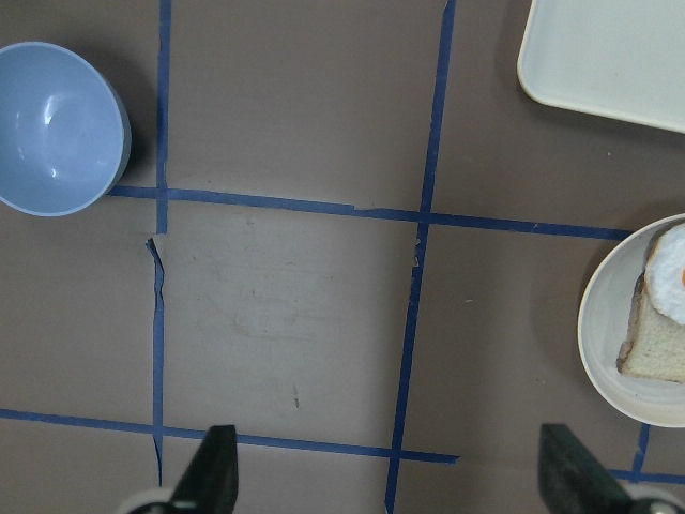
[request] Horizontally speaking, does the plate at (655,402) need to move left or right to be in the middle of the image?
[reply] Left
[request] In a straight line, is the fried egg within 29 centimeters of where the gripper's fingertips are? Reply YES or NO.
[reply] NO
